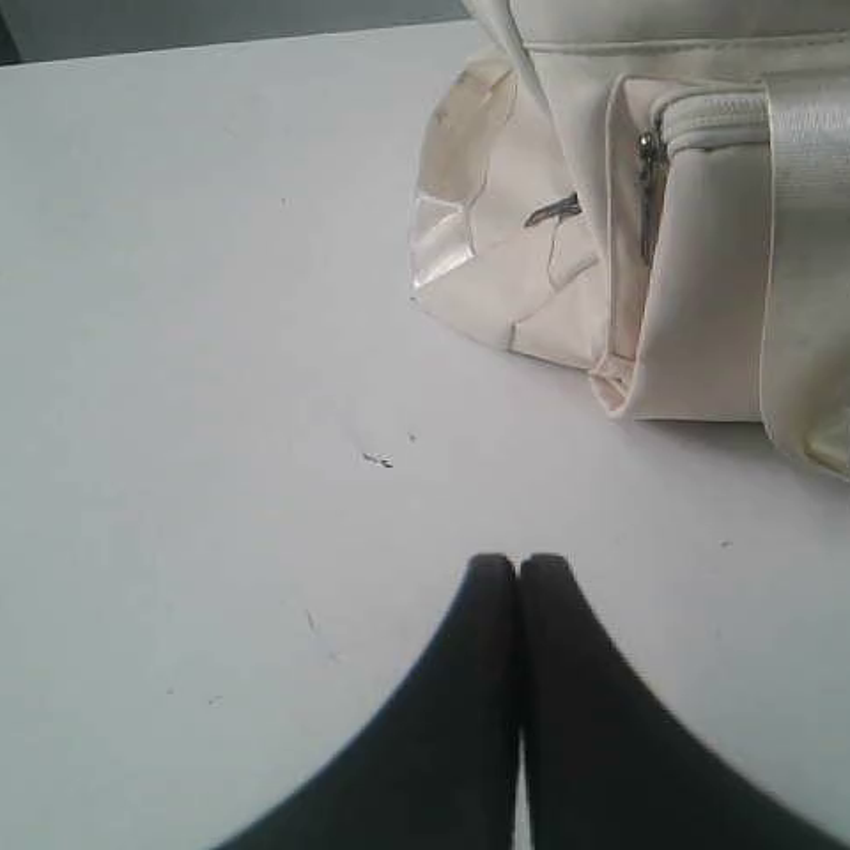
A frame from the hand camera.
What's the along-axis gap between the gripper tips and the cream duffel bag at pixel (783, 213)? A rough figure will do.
Around 4 in to go.
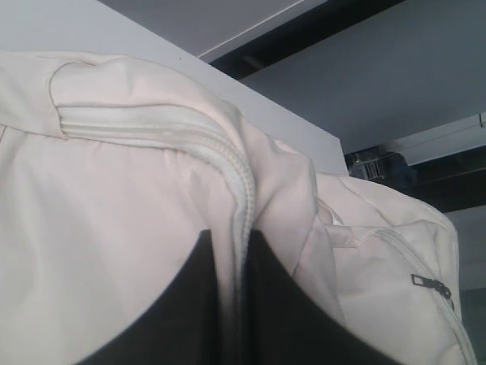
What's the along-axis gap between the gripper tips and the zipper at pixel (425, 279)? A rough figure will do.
Around 8 in to go.
